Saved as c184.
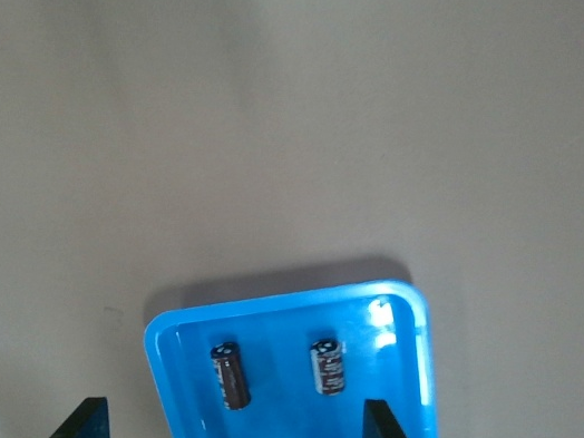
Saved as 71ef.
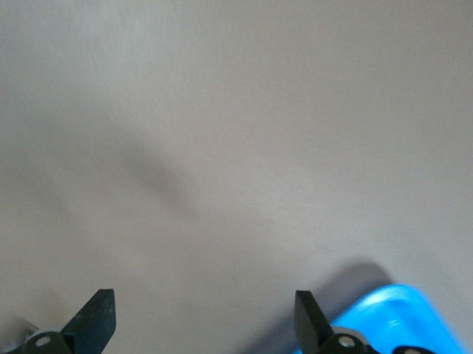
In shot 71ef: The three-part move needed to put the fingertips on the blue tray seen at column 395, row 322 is 0.18 m right, 0.08 m down and 0.12 m forward.
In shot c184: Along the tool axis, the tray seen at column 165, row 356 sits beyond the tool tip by 0.25 m.
